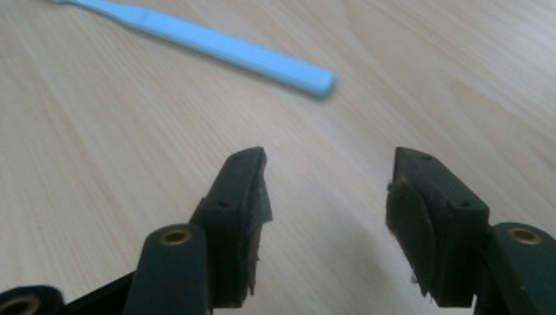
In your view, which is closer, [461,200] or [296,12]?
[461,200]

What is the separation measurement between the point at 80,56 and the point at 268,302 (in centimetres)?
15.2

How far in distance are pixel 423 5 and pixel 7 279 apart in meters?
0.223

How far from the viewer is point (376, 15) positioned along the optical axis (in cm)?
18.5

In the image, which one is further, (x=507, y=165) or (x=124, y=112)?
(x=124, y=112)

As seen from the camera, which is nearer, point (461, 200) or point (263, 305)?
point (461, 200)

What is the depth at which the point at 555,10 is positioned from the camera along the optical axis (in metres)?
0.179

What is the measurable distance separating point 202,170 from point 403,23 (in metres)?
0.125

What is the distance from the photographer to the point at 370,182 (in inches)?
5.70

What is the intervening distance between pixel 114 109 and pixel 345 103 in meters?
0.107

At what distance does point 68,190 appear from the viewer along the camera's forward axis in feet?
0.501

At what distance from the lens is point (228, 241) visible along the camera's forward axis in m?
0.071

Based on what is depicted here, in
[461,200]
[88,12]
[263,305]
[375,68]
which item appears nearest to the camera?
[461,200]

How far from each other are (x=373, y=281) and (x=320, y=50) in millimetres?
110

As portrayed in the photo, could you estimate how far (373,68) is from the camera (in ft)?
0.557

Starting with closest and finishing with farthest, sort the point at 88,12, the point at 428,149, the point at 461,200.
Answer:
the point at 461,200, the point at 428,149, the point at 88,12

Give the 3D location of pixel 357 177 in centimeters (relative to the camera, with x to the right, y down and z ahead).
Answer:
(3.3, 0.8, 14.6)

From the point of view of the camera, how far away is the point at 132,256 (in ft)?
0.455

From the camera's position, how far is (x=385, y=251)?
0.132 m

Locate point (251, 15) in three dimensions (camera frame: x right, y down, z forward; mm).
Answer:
(-14, -76, 190)

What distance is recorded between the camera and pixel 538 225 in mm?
132

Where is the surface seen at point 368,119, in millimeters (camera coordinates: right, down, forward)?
(41, -17, 158)

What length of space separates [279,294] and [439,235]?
2.89 inches
